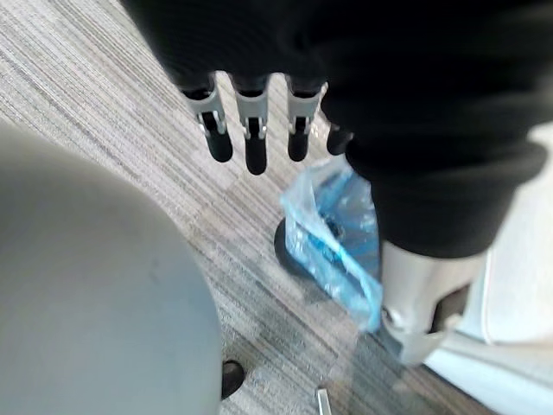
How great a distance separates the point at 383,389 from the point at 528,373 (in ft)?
1.27

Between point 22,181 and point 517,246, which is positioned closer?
point 22,181

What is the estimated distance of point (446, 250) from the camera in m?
0.06

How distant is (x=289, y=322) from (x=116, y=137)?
55.5 centimetres

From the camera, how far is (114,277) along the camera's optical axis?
0.423 ft

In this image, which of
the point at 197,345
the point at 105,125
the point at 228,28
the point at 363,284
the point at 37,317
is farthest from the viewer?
the point at 105,125

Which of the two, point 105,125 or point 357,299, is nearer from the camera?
point 357,299

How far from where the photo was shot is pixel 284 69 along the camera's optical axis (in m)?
0.08

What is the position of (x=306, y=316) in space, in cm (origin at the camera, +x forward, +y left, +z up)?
(61.1, -5.3, -23.6)

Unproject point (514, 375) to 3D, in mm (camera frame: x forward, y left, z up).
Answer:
(342, -308, -214)

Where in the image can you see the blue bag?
[336,233]

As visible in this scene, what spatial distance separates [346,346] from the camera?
0.63 meters

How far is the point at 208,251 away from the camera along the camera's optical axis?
56.6 centimetres

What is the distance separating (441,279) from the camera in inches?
2.39

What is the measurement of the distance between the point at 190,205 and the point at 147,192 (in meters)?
0.09

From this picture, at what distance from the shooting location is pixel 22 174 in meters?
0.12

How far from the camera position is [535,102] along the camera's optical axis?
41 mm
